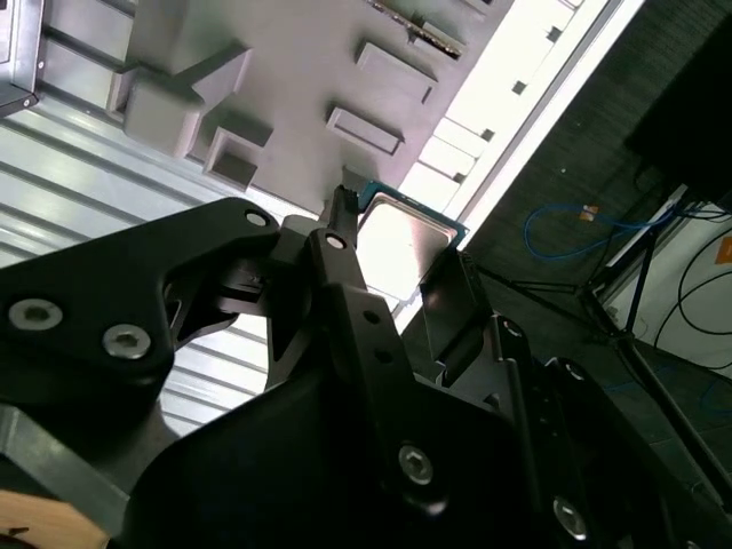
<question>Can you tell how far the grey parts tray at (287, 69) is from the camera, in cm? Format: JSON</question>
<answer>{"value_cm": 31.6}</answer>
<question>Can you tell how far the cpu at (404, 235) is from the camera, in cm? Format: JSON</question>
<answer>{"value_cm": 14.5}</answer>
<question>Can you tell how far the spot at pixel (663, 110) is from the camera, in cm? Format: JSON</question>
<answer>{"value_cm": 113.5}</answer>
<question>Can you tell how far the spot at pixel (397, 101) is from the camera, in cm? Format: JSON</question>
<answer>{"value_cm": 32.8}</answer>
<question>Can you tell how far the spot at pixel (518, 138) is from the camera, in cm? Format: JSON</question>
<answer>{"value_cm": 35.2}</answer>
